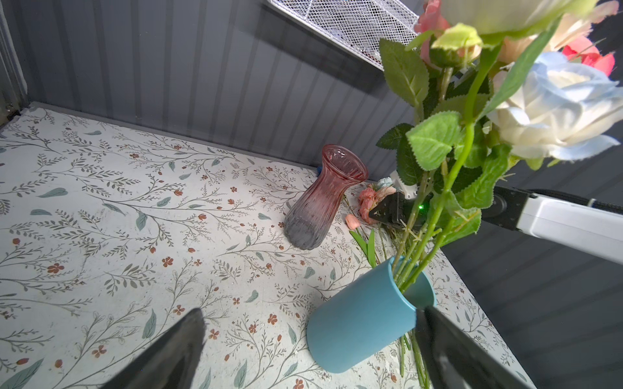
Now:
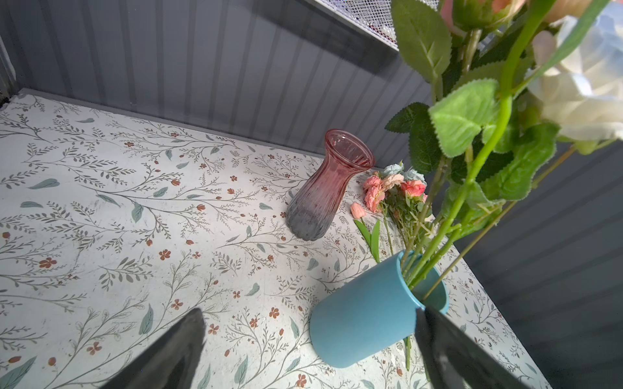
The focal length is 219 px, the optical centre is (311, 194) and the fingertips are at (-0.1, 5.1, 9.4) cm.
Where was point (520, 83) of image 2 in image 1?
[478, 113]
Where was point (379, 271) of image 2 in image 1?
[372, 276]
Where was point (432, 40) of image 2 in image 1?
[413, 74]
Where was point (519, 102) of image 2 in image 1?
[485, 126]
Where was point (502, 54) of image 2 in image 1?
[467, 89]
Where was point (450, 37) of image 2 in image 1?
[427, 73]
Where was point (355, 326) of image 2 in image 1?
[351, 329]
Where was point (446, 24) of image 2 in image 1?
[424, 62]
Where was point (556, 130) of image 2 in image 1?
[509, 150]
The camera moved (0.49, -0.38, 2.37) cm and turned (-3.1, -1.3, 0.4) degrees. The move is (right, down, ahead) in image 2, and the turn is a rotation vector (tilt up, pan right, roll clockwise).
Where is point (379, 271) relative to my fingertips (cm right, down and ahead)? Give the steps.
Same point in image 1: (372, 276)
Lens distortion: small
Corrected for the turn = (372, 276) rotated by (3.1, 1.3, -0.4) degrees = (377, 263)
Disparity in y = 263 - 271 = -8 px, too small to triangulate
Estimated depth: about 26.3 cm
Right of the camera: about 8.1 cm
Down from the camera: about 8.6 cm
Offset = (right, down, depth) - fingertips = (8.1, 8.6, 26.3) - (-0.1, 5.1, 9.4) = (8.2, 3.5, 16.9) cm
If I closed now, would that point be between the fingertips? no
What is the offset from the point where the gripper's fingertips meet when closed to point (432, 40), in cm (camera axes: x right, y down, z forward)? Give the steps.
Same point in image 1: (413, 74)
Lens distortion: small
Corrected for the turn = (413, 74) rotated by (3.1, 1.3, -0.4) degrees = (422, 56)
Disparity in y = 56 - 40 = 16 px
Pixels from centre = 56 - 194 = -138 px
Depth = (focal length * move down - pixels from centre * move ahead) / disparity = (219 * (-0.38) - (-138) * 2.37) / 16 = (-83.22 - (-327.06)) / 16 = 243.84 / 16 = 15.2 cm
Right of the camera: about 8.4 cm
Down from the camera: about -10.1 cm
Offset = (right, down, depth) - fingertips = (8.4, -10.1, 15.2) - (-0.1, 5.1, 9.4) = (8.5, -15.2, 5.8) cm
If I closed now, would that point be between the fingertips? no
